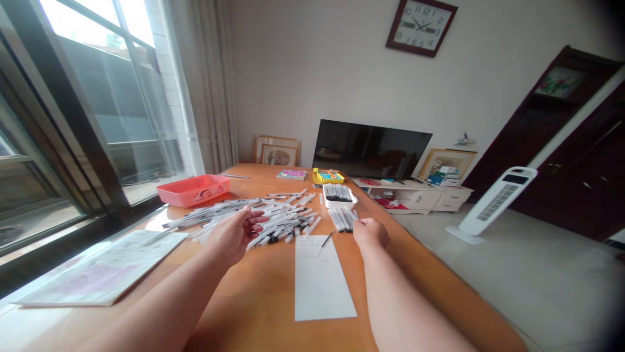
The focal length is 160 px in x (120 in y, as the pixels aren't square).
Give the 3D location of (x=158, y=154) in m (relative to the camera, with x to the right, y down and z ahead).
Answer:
(-1.161, -0.261, 1.169)

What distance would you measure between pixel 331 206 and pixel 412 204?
1.897 metres

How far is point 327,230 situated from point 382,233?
160 mm

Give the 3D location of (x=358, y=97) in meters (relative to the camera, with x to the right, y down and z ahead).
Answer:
(0.458, -1.127, 1.595)

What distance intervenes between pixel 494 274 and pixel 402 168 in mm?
2048

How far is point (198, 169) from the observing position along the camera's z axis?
115.6 centimetres

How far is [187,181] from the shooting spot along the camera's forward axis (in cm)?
61.8

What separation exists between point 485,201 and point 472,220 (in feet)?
0.997

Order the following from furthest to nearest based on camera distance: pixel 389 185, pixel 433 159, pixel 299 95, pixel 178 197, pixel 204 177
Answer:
1. pixel 433 159
2. pixel 389 185
3. pixel 299 95
4. pixel 204 177
5. pixel 178 197

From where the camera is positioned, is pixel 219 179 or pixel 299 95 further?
pixel 299 95

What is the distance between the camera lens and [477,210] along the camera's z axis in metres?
1.717

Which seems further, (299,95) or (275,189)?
(299,95)

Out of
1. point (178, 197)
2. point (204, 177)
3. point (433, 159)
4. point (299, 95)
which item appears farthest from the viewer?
point (433, 159)

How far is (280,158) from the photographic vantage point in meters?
1.777

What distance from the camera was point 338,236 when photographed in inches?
18.17

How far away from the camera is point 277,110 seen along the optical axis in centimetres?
165.9

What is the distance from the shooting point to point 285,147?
1763mm

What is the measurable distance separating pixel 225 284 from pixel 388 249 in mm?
388

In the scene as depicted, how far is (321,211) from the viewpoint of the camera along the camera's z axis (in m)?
0.585

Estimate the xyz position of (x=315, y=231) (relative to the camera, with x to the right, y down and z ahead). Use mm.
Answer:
(5, 200, 463)

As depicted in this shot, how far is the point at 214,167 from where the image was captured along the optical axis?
1190 millimetres

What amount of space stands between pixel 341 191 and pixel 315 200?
12.6 centimetres
